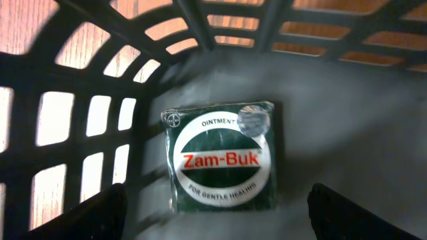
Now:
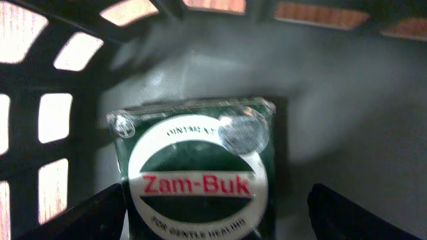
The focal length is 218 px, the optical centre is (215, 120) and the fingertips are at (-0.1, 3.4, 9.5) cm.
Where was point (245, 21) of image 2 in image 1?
[253, 52]
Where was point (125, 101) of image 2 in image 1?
[168, 105]
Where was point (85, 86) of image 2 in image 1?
[144, 94]
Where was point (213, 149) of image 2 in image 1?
[233, 133]
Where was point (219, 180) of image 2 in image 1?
[237, 155]
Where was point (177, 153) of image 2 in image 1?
[209, 138]
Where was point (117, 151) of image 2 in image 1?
[166, 138]
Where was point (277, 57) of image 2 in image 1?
[274, 75]
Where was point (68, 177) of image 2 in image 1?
[128, 158]
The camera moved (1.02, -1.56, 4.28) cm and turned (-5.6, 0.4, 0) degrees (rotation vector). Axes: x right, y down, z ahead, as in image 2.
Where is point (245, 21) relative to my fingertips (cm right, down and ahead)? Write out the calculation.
Same point in image 1: (253, 52)
Lens distortion: small
Without the rotation = (253, 52) rotated by (5.6, -0.4, 0) degrees = (253, 28)
Disparity in x = 253 - 245 = 8 px, too small to triangulate
Depth by eye ≈ 9.4 cm
Right of the camera = (x - centre x) × depth / focal length = (245 - 215) × 9.4 / 218 = 1.3 cm
Down from the camera = (y - centre y) × depth / focal length = (21 - 120) × 9.4 / 218 = -4.3 cm
Offset = (right, down, depth) - fingertips = (1.3, -4.3, 9.4) - (-0.1, 3.4, 9.5) = (1.4, -7.7, -0.1) cm
Is that point where the fingertips would close? no
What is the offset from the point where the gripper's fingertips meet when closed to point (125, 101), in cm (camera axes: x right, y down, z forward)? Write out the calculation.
Same point in image 1: (168, 105)
Lens distortion: small
Without the rotation = (168, 105) rotated by (5.6, -0.4, 0) degrees = (166, 83)
Disparity in x = 166 - 125 = 41 px
Pixels from centre = 166 - 215 = -49 px
Depth = (focal length × move right - pixels from centre × move ahead) / disparity = (218 × 1.02 - (-49) × 4.28) / 41 = (222.36 - (-209.72)) / 41 = 432.08 / 41 = 10.5 cm
Right of the camera = (x - centre x) × depth / focal length = (125 - 215) × 10.5 / 218 = -4.3 cm
Down from the camera = (y - centre y) × depth / focal length = (101 - 120) × 10.5 / 218 = -0.9 cm
Offset = (right, down, depth) - fingertips = (-4.3, -0.9, 10.5) - (-0.1, 3.4, 9.5) = (-4.2, -4.3, 1.0) cm
Is that point where the fingertips would close? no
